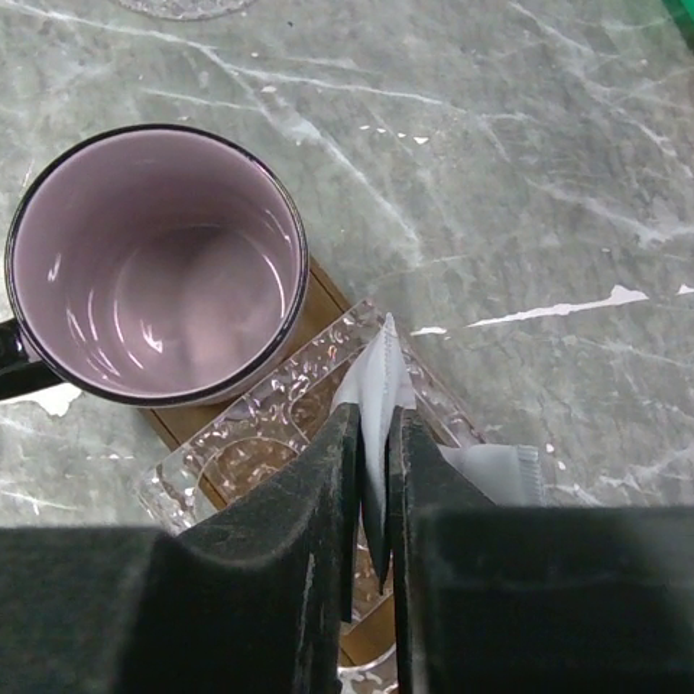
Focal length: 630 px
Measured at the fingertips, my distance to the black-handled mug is 0.164 meters.
